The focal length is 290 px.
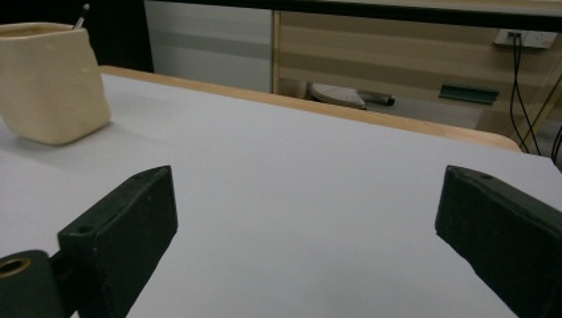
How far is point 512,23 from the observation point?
828 millimetres

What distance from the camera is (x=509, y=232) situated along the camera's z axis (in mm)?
68

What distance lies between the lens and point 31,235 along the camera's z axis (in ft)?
0.667

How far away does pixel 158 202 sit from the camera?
0.083 metres

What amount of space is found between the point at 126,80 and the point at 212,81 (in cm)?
121.8

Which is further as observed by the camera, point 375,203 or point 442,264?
point 375,203

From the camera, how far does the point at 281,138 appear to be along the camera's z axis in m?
0.339

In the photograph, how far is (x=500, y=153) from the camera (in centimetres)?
32.4

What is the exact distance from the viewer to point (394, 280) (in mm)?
182

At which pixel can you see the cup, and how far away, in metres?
(53,80), 0.278 metres

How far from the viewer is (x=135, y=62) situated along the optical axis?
4.898ft

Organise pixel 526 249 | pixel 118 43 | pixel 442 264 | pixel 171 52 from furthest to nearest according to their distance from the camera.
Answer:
pixel 171 52
pixel 118 43
pixel 442 264
pixel 526 249

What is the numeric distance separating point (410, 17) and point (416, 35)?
322 mm

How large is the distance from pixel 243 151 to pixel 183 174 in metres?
0.068

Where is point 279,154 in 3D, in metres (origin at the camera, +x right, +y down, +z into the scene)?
(-0.001, -0.005, 0.308)

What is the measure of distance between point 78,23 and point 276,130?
0.235m

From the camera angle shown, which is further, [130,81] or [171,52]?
[171,52]

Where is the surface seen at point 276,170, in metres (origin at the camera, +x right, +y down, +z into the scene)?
(-0.004, 0.011, 0.282)
